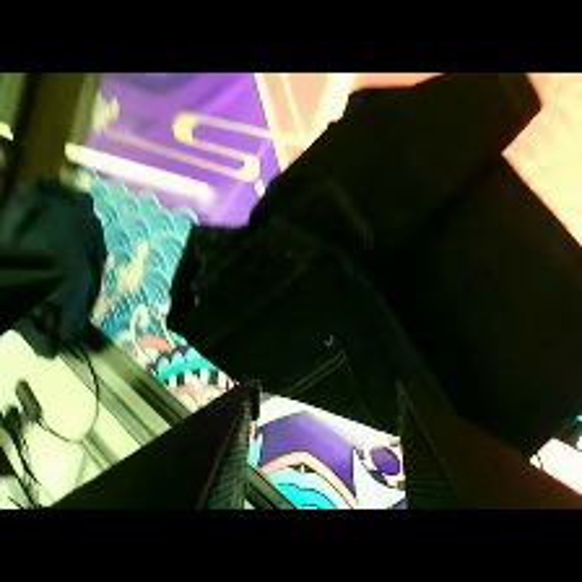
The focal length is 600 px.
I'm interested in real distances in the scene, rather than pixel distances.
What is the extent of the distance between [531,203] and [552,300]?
0.258 feet

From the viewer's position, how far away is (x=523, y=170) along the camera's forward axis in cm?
47.1

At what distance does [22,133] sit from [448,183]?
2.760ft

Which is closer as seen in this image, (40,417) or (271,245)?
(271,245)

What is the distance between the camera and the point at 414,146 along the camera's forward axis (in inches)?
20.85

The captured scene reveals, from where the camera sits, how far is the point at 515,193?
472 mm

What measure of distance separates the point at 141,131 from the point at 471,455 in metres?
0.800

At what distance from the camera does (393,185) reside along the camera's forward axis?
54.7 cm

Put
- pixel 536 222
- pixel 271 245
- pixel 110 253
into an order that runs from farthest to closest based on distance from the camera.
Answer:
pixel 110 253
pixel 271 245
pixel 536 222

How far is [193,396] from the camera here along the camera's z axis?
2.391 ft

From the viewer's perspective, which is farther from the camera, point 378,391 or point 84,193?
point 84,193

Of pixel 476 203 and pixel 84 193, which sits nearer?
pixel 476 203

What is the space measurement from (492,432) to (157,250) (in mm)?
497

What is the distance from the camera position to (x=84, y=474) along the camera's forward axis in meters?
0.885

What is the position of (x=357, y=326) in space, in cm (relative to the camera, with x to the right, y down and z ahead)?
(9.4, 0.3, 54.2)

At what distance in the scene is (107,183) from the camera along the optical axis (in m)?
0.885

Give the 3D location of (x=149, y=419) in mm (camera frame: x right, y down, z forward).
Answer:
(-138, 127, 782)

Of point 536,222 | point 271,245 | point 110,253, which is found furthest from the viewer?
point 110,253

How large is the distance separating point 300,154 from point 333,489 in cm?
34.5

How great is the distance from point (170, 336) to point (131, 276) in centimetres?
12.3

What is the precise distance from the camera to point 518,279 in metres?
0.461

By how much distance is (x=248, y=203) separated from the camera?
0.682 metres

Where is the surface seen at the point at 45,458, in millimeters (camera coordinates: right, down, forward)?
(-338, 220, 965)
